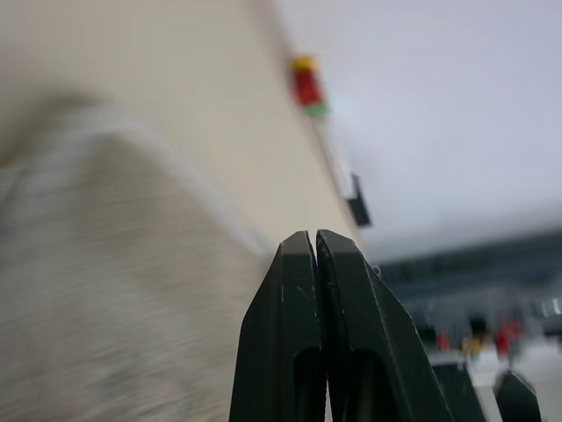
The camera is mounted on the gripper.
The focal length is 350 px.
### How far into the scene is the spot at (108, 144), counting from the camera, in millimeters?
116 millimeters

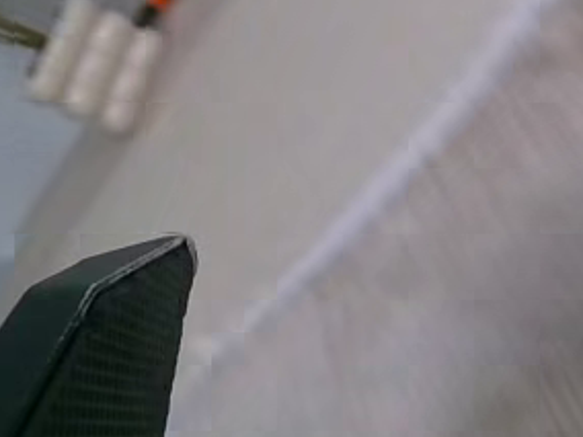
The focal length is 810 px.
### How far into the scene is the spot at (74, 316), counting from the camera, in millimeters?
72 millimeters

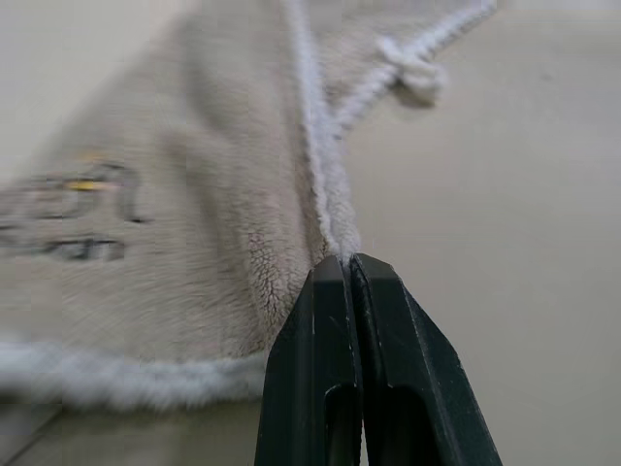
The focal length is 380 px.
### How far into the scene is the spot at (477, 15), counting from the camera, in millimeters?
222 millimeters

